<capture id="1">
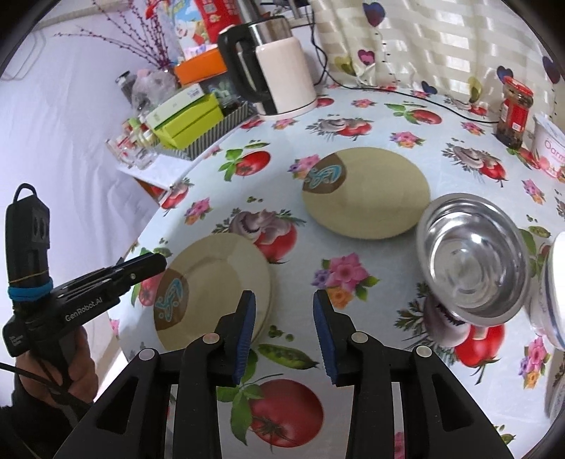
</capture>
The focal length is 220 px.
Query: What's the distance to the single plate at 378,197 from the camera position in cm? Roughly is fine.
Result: 23 centimeters.
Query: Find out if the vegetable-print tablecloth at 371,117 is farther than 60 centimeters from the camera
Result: No.
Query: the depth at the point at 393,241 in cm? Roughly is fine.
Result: 20 centimeters.
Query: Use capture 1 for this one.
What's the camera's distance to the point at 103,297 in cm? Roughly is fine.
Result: 10 centimeters.
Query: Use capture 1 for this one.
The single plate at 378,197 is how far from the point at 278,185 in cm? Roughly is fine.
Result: 14 centimeters.
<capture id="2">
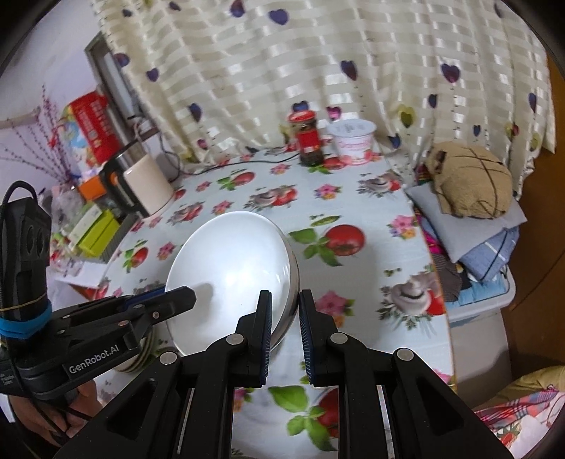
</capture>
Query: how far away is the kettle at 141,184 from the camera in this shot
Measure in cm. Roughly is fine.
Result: 51 centimeters.
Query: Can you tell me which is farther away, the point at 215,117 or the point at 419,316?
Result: The point at 215,117.
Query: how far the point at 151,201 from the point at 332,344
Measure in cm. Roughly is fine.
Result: 65 centimeters.
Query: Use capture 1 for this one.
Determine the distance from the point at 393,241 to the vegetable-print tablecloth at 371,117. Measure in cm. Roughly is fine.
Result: 28 centimeters.
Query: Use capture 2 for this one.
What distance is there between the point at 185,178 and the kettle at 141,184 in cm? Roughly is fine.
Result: 22 centimeters.
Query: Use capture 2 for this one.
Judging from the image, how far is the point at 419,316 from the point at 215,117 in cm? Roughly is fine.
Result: 65 centimeters.
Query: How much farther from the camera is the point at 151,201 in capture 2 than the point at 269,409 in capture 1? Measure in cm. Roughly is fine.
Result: 41 centimeters.
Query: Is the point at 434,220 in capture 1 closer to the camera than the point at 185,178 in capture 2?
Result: Yes.
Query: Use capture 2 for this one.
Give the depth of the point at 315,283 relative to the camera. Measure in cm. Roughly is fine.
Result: 30 centimeters.
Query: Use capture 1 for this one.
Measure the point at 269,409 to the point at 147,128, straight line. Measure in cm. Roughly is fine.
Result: 91 centimeters.
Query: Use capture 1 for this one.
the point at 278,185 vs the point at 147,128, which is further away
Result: The point at 147,128.
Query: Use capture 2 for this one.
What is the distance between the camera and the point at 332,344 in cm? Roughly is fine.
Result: 7 centimeters.
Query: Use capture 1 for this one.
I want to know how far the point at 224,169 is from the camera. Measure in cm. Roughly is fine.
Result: 37 centimeters.
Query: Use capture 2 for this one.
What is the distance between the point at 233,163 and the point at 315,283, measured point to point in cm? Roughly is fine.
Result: 52 centimeters.
